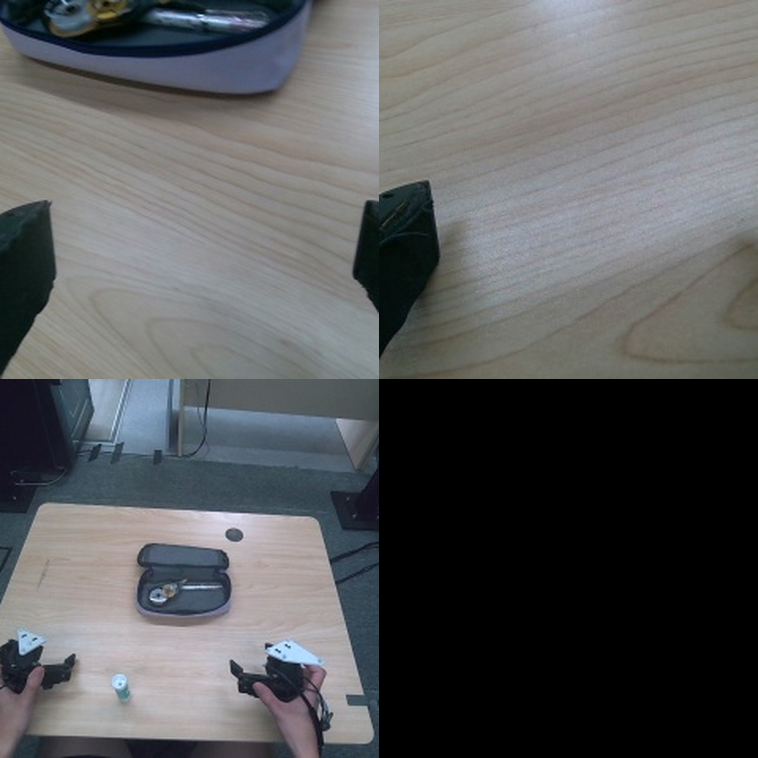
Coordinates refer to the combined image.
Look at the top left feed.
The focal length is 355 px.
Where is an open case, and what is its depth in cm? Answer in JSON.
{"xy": [171, 65], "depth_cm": 20.7}
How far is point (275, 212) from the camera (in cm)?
17.2
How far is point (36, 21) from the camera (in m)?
0.279
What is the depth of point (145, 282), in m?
0.160
